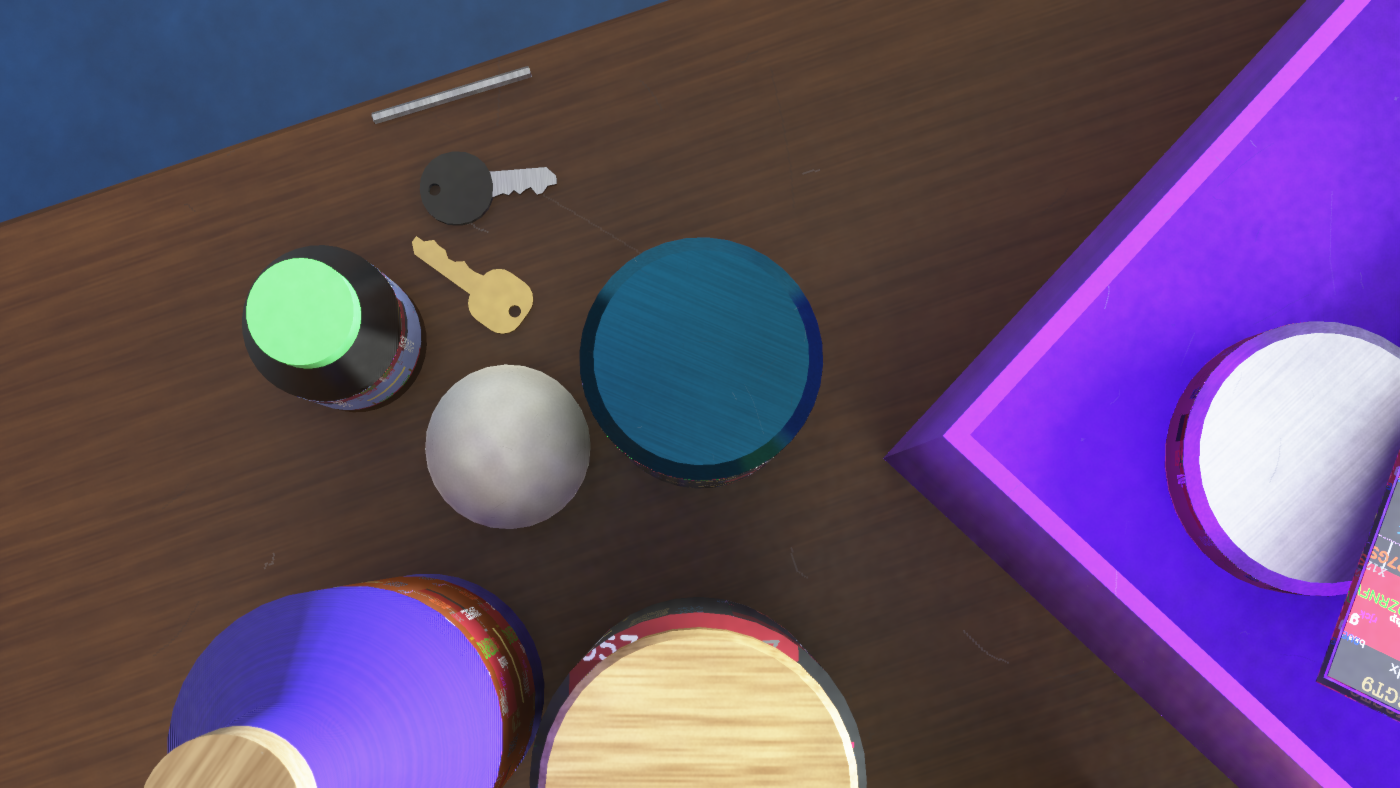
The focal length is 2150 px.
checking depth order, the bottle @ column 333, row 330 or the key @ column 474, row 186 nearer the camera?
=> bottle
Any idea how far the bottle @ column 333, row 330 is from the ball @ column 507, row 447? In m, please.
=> 0.073
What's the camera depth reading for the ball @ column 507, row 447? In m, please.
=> 0.646
